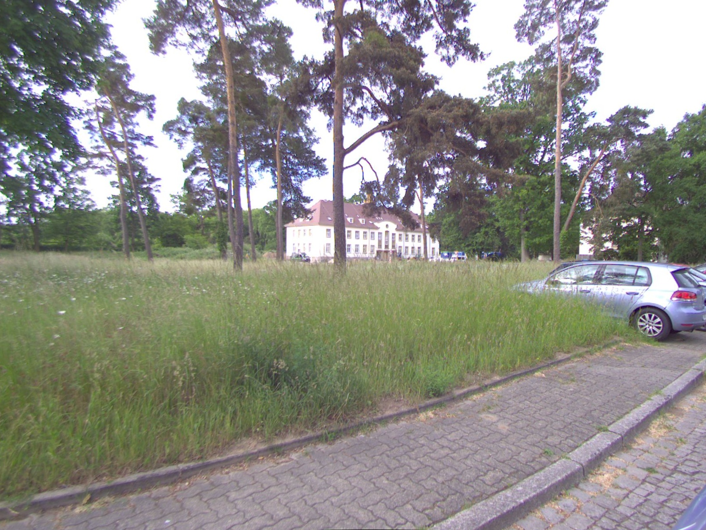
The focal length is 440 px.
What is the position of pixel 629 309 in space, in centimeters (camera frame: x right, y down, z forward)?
(543, 84, 833)

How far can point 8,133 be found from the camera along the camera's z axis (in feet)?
46.4

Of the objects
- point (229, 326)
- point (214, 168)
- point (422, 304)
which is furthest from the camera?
point (214, 168)

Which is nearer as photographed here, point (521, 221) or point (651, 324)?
point (651, 324)

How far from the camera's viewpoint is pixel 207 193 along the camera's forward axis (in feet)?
185

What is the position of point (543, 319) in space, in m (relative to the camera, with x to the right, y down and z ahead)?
(2.91, 0.79, 6.53)

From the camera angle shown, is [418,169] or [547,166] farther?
[547,166]

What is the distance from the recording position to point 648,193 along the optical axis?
5982 cm

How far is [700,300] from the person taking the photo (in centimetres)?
793

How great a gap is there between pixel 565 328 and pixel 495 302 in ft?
3.60

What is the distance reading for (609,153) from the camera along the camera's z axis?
169 feet

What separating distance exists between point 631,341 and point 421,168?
9.46 meters

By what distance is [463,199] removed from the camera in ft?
43.7

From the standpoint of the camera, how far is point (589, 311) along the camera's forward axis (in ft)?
24.5

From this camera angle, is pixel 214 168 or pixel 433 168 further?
pixel 214 168

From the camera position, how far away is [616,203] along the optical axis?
5328 centimetres

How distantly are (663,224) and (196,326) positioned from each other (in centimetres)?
6700

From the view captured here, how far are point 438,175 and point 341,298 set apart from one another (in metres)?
11.7

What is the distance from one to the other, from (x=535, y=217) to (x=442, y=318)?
180 feet

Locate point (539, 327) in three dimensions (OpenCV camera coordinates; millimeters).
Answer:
(2607, 830, 5988)

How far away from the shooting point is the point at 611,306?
8177mm

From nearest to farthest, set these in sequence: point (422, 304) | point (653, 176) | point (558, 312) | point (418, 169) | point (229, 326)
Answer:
point (229, 326) → point (422, 304) → point (558, 312) → point (418, 169) → point (653, 176)

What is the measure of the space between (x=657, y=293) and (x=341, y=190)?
10273mm
